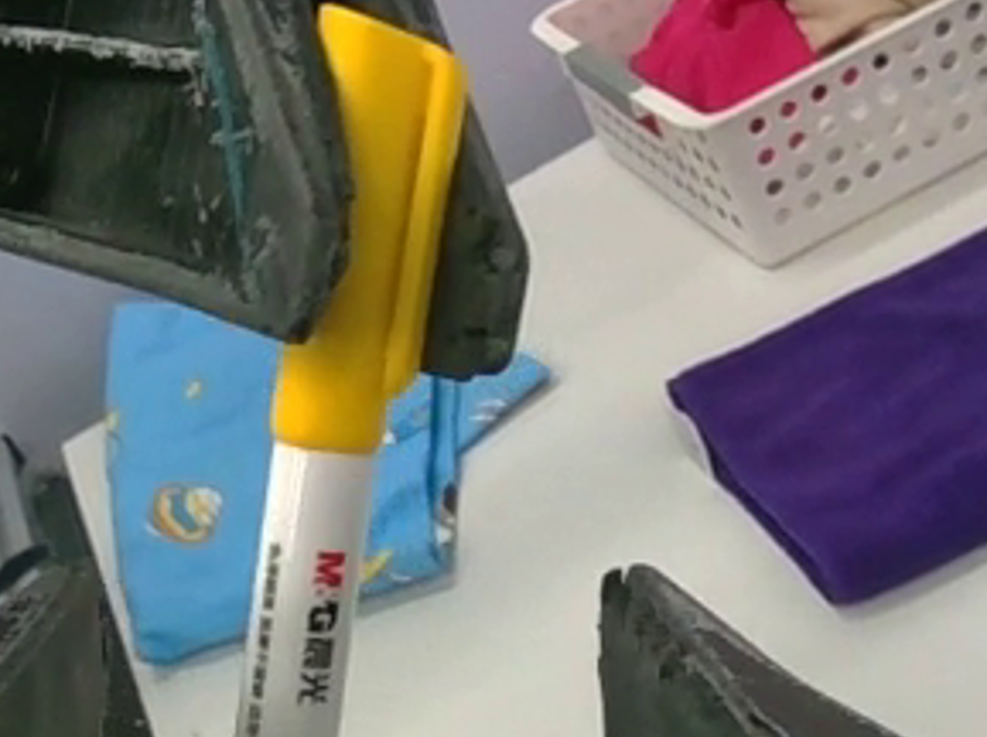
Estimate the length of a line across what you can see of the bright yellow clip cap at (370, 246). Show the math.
True size ≈ 3.9 cm
Endpoints: (347, 451), (396, 27)
Apparent size = √((396 − 347)² + (451 − 27)²) = 427 px
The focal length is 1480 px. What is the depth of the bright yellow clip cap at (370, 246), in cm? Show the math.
Distance = focal length × true size ÷ apparent size = 1480 × 3.9 ÷ 427 = 13.5 cm
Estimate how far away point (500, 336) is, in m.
0.134
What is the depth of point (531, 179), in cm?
82.9
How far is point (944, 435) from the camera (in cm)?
50.9
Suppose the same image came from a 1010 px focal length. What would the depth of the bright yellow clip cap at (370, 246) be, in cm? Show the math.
Distance = focal length × true size ÷ apparent size = 1010 × 3.9 ÷ 427 = 9.2 cm
